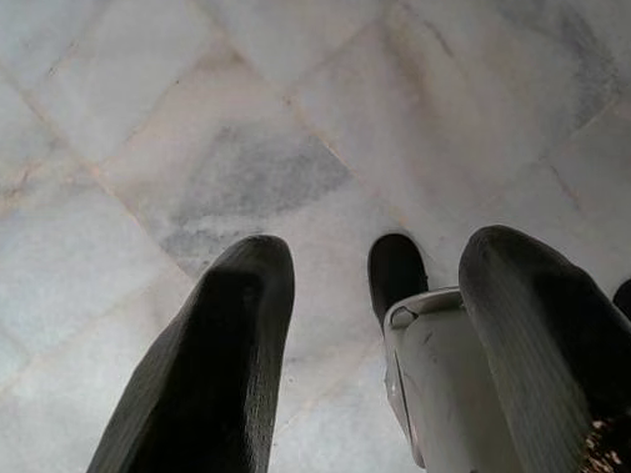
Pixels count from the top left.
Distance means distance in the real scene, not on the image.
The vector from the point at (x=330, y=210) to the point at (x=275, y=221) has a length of 74 millimetres.
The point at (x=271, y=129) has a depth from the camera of 680 millimetres.
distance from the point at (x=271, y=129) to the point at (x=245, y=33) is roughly 137 millimetres
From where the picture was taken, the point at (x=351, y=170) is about 670 millimetres away.
